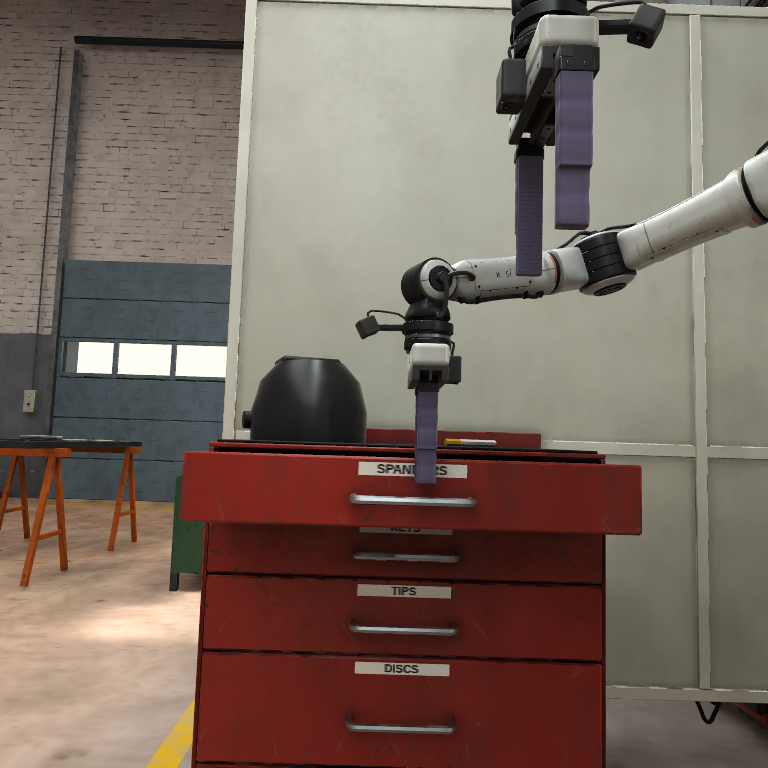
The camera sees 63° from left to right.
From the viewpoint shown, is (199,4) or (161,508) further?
(199,4)

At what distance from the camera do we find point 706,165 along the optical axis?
1.562 meters

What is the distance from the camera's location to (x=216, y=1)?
856.7 centimetres

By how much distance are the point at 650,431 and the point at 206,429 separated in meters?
7.079

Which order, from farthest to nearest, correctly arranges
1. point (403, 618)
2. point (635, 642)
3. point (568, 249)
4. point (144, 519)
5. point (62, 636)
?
point (144, 519) > point (62, 636) > point (635, 642) > point (403, 618) > point (568, 249)

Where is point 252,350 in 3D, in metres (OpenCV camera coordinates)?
(-0.316, -0.081, 1.513)

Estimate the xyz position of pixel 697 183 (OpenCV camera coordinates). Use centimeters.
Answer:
(77.3, -49.4, 155.0)

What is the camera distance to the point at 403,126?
1566 millimetres

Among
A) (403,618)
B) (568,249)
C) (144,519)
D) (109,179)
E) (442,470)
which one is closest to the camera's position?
(442,470)

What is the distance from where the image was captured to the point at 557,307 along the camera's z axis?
1.527 m

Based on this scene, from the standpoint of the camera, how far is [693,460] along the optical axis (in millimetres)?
1495

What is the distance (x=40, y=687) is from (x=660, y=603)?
1.957 metres

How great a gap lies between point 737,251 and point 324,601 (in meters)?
1.291

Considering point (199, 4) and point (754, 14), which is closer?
point (754, 14)

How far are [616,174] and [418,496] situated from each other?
110.2 cm

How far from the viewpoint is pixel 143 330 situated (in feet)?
26.449

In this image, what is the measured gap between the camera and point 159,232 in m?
8.269

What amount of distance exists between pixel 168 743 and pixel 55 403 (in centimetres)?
721.9

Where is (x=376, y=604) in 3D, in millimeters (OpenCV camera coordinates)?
(-12, 353, 1006)

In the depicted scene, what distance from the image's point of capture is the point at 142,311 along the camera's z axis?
26.522ft

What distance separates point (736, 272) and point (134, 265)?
786.7 cm

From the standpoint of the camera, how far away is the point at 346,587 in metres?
1.008

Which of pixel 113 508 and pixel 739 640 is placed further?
pixel 113 508
